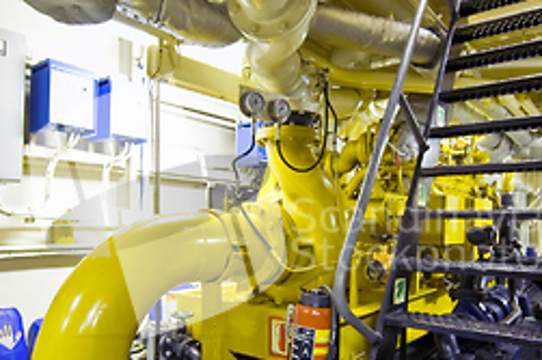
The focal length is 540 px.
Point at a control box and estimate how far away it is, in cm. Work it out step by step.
Pixel: (61, 98)
Edge pixels: (39, 61), (83, 134)
Size in pixels = sqrt((83 - 39)**2 + (134 - 61)**2) = 85 px
True size ~ 52.8 cm
Distance from the camera = focal length * true size / size in pixels = 540 * 52.8 / 85 = 335.4 cm
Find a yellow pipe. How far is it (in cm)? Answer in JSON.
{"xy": [122, 305], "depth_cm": 168.6}
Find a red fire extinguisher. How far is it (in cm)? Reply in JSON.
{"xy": [309, 354], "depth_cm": 174.8}
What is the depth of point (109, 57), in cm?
403.9
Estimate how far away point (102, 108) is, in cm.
358.2
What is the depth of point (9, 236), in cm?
342.7
